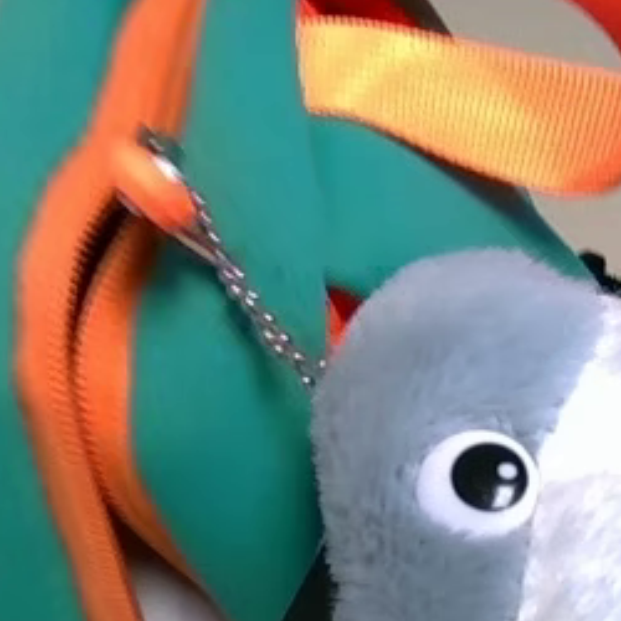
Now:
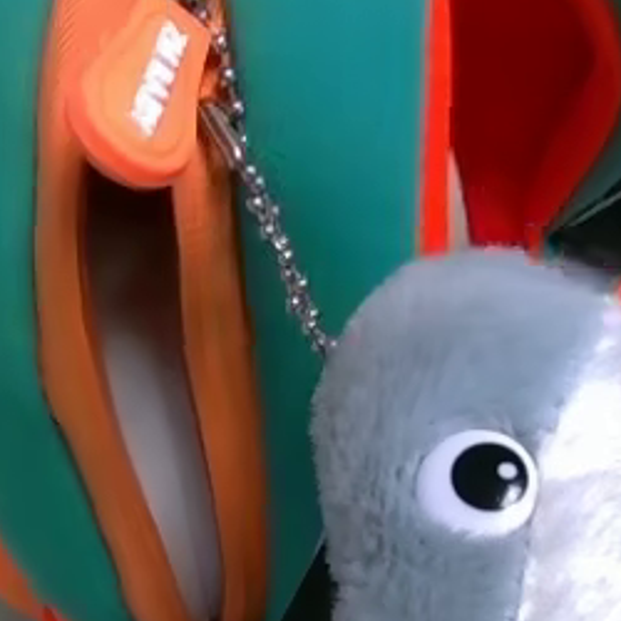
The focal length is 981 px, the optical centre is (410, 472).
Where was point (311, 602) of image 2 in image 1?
on the gripper
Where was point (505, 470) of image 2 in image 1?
moved
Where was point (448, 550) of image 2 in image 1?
moved
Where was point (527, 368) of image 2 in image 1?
moved
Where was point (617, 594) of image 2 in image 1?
on the gripper
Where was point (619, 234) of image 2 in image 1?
out of view
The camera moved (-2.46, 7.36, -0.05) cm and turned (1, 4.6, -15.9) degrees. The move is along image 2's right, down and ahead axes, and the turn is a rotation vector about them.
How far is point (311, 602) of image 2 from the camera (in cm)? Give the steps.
Same point in image 1: it moves with the camera, so can't triangulate
Depth by eye ~ 9.9 cm
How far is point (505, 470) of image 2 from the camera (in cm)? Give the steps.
Same point in image 1: it moved, so can't triangulate
Depth by eye ~ 7.8 cm
